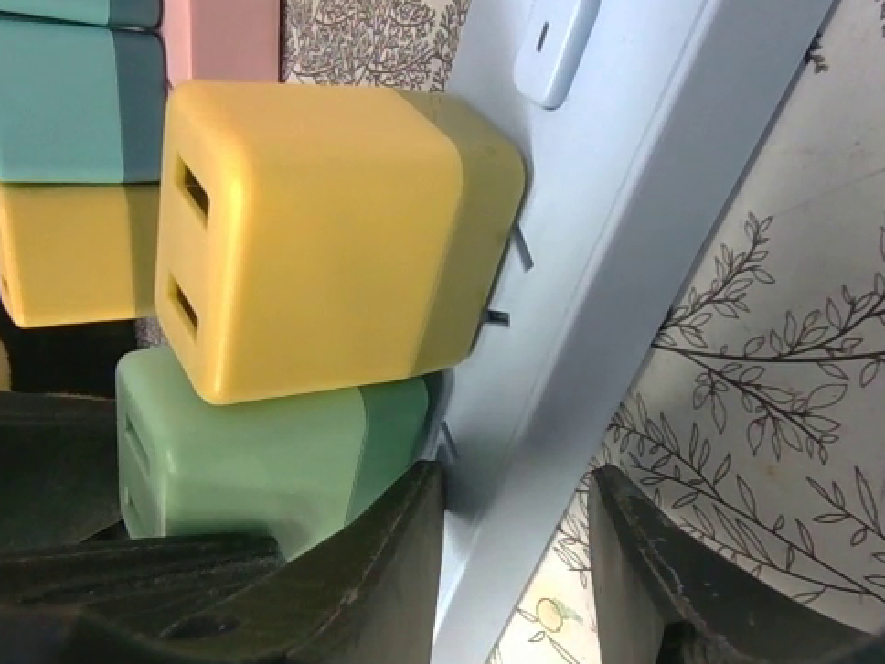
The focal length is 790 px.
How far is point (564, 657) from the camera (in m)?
0.177
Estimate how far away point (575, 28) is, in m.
0.104
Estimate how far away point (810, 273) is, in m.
0.117
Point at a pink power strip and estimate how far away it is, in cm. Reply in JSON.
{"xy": [220, 30], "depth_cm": 21.2}
